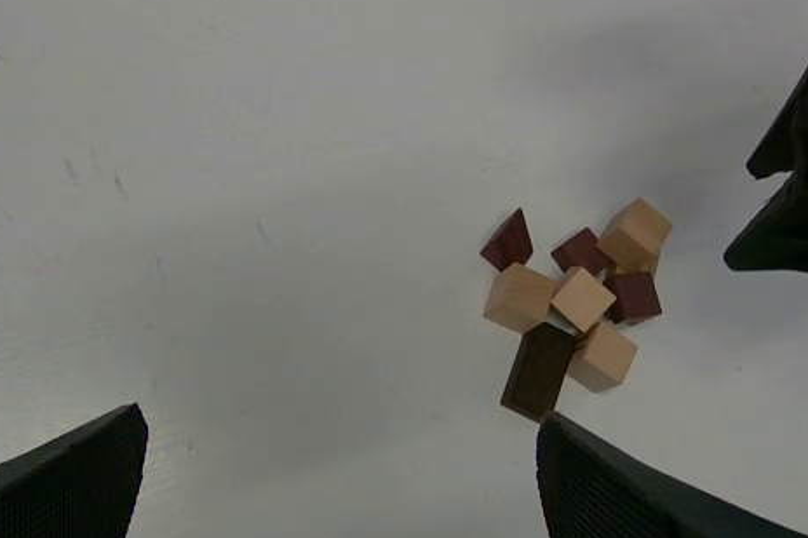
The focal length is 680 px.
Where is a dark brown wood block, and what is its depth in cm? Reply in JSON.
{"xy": [545, 349], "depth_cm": 42.4}
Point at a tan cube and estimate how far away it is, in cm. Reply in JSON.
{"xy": [523, 293], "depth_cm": 41.5}
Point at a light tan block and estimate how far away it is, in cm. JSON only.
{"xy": [580, 300], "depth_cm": 42.1}
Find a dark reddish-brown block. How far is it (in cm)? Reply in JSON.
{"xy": [511, 244], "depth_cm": 43.6}
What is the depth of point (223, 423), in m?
0.376
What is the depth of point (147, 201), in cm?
39.9
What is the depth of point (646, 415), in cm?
44.9
